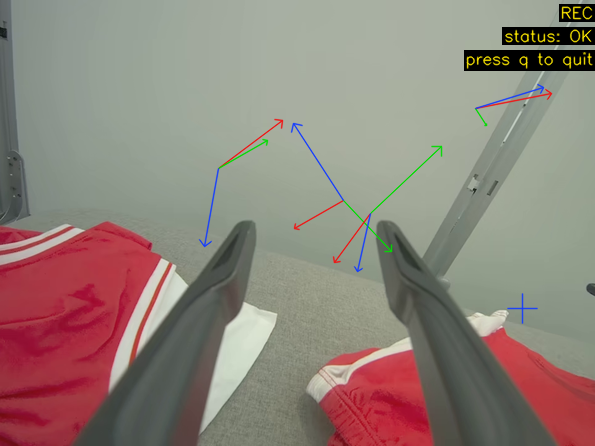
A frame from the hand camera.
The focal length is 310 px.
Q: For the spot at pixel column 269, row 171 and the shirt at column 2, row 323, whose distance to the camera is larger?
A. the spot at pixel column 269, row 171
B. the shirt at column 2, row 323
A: A.
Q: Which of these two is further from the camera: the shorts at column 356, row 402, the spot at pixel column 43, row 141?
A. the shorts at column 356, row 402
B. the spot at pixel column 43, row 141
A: B.
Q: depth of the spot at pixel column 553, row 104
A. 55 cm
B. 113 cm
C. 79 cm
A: A.
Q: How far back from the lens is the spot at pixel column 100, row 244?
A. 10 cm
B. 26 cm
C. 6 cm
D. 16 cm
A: B.
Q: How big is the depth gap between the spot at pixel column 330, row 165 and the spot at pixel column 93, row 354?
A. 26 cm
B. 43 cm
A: B.
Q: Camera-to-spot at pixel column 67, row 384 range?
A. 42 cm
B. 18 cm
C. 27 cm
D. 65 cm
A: B.
